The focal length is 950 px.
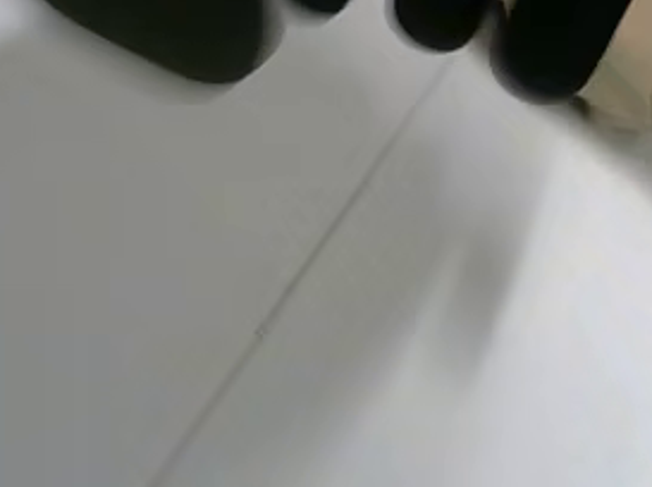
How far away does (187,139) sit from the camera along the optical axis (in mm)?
175

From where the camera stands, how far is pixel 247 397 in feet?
0.52

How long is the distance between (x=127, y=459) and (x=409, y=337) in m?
0.06

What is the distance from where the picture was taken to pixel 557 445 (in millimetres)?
194

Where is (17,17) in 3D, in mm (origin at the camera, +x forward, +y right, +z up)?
(165, -53, 39)

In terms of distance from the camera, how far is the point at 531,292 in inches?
8.22

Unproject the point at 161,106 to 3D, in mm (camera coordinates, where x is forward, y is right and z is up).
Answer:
(174, -30, 25)

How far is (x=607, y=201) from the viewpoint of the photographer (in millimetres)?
240

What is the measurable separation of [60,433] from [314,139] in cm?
7.9

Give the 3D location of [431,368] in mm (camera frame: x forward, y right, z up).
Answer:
(184, 20, -24)

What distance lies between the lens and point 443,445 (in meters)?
0.18

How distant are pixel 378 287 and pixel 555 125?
85 millimetres

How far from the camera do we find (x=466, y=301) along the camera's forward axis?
19.7 cm

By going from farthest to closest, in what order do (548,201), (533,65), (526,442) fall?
(548,201), (526,442), (533,65)

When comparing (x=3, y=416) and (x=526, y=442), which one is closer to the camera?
(x=3, y=416)

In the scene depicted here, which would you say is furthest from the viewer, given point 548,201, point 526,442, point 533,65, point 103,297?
point 548,201

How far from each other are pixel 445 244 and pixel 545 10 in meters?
0.08

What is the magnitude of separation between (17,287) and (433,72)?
0.380 ft

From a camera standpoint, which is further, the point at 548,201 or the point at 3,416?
the point at 548,201

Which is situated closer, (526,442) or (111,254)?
(111,254)

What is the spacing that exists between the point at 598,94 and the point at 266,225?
105 mm

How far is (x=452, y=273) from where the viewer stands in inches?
7.79

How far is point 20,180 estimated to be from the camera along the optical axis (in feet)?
0.50
